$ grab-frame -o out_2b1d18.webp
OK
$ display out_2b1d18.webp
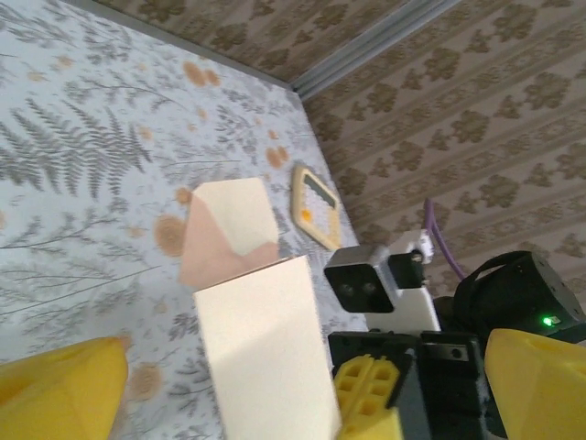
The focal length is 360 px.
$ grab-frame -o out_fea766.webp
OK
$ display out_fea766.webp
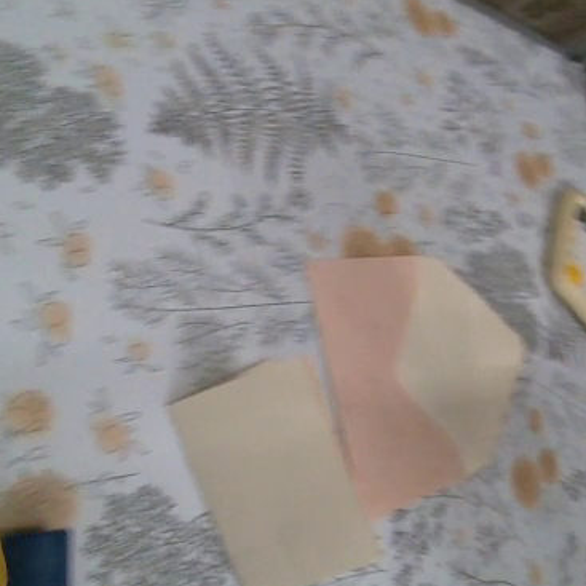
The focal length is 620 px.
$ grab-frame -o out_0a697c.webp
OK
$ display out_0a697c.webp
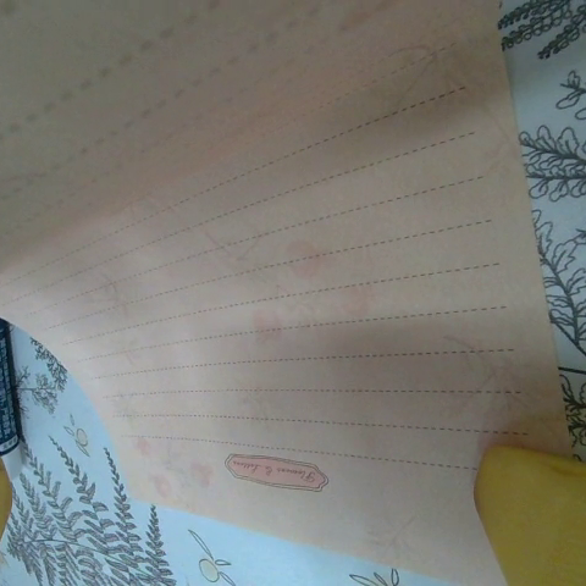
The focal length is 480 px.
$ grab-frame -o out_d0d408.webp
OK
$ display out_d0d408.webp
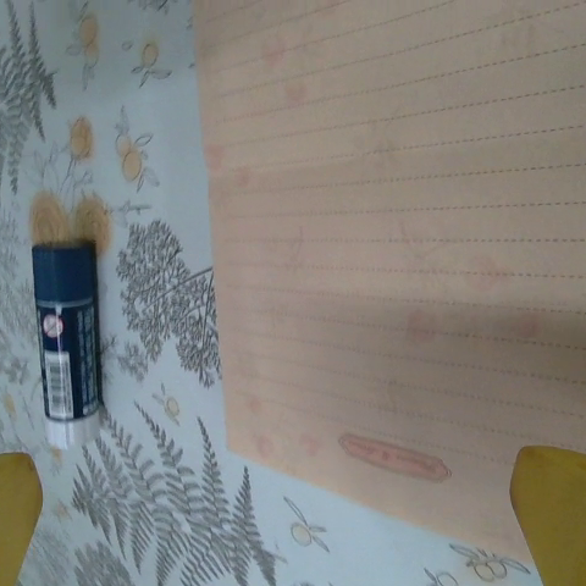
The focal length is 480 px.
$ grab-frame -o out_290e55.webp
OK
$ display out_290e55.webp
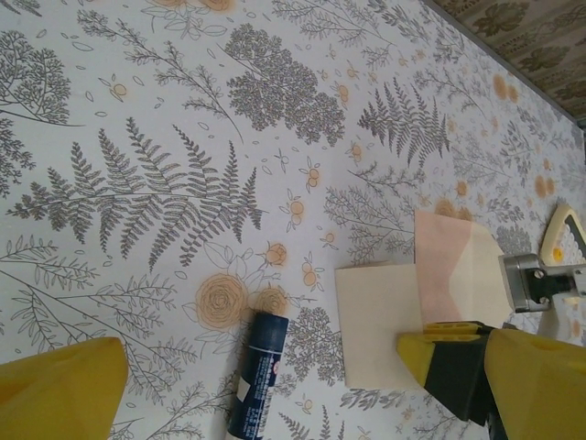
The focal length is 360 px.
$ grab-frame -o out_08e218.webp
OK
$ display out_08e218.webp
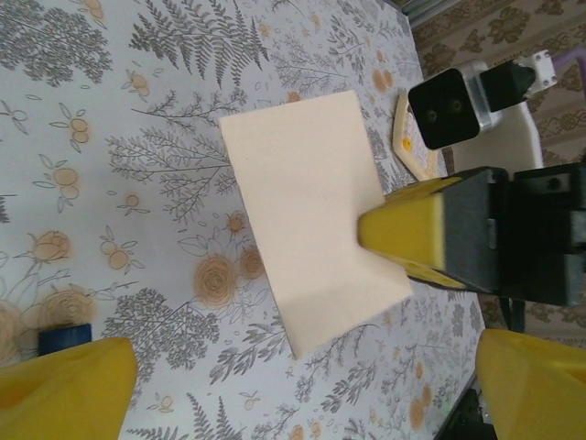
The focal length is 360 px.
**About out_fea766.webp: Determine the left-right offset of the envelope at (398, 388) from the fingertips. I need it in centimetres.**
6.3 cm to the right

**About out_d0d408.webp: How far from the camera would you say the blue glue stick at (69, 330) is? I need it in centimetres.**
21.3 cm

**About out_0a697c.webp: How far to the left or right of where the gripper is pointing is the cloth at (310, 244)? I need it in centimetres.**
1.5 cm to the right

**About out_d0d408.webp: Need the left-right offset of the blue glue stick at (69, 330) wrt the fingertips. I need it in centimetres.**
9.1 cm to the left

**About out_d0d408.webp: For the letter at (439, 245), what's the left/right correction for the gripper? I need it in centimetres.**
4.2 cm to the right

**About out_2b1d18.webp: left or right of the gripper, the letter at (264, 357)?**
left

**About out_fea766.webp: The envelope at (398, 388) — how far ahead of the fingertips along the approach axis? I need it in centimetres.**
28.1 cm

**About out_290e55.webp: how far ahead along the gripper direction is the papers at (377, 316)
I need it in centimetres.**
17.8 cm

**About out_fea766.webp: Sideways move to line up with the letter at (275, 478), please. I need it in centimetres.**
1.5 cm to the left

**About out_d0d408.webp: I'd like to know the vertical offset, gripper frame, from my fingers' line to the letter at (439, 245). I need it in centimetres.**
3.1 cm up

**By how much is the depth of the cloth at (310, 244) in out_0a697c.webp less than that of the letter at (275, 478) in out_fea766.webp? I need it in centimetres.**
20.6 cm

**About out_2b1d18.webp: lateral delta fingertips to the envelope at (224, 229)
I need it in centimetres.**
9.3 cm to the left

